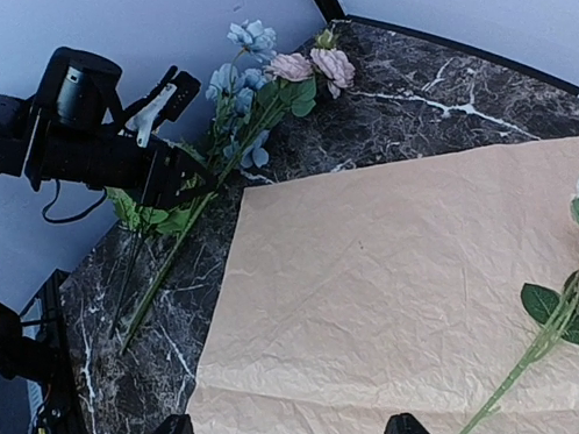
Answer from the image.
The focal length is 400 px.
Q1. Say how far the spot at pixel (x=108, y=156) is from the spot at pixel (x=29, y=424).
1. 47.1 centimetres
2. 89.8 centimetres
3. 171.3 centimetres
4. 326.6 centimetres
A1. 1. 47.1 centimetres

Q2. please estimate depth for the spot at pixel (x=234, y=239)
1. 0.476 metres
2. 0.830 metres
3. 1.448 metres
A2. 1. 0.476 metres

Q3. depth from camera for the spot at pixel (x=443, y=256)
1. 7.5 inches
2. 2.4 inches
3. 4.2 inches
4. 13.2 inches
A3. 4. 13.2 inches

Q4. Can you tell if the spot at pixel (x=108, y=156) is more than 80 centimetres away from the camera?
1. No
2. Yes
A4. 1. No

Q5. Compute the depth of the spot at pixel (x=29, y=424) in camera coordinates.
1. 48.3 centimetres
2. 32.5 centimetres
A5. 1. 48.3 centimetres

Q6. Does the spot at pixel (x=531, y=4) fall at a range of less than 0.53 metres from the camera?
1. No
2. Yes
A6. 2. Yes

